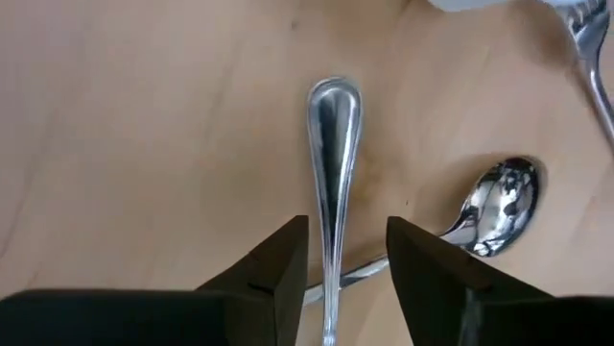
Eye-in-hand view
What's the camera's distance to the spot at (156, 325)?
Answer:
1.4in
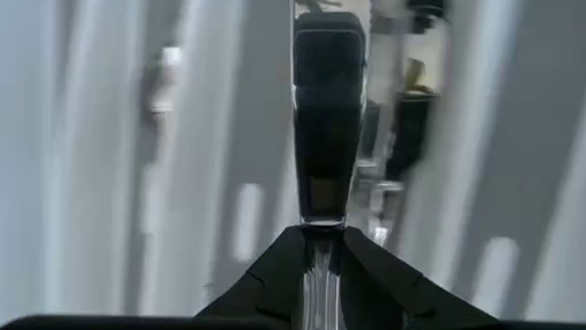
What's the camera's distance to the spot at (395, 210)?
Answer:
6.4in
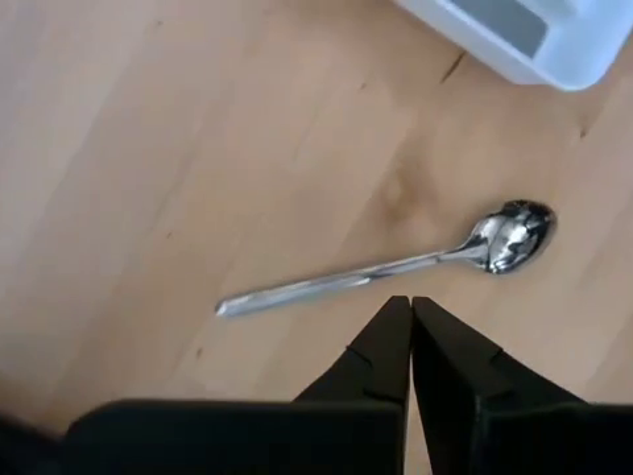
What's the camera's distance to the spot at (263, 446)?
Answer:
1.4in
